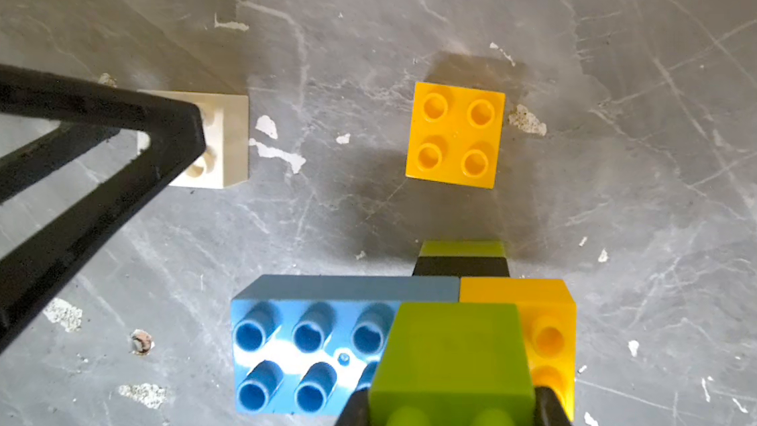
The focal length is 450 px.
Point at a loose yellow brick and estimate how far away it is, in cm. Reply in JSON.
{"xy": [454, 135], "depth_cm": 13.9}
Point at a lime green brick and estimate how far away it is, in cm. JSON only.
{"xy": [451, 365], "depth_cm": 8.5}
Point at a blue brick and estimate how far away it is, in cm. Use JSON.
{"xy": [302, 345], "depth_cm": 11.7}
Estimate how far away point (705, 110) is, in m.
0.158
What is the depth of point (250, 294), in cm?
12.2
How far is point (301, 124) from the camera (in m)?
0.161
